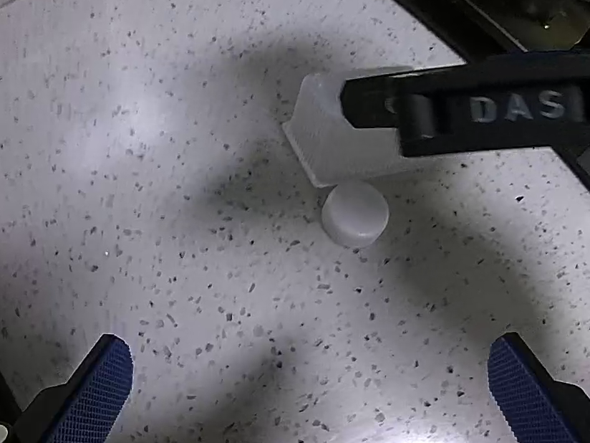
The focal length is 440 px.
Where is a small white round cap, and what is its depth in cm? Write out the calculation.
Pixel: (355, 211)
Endpoints: (327, 196), (381, 232)
Size in pixels = √((381 - 327)² + (232 - 196)²) = 65 px
Physical size ≈ 3.2 cm
Distance from the camera = focal length × physical size / size in pixels = 440 × 3.2 / 65 = 21.7 cm
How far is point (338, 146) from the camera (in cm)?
20.5
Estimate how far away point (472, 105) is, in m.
0.091
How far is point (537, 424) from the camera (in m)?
0.082
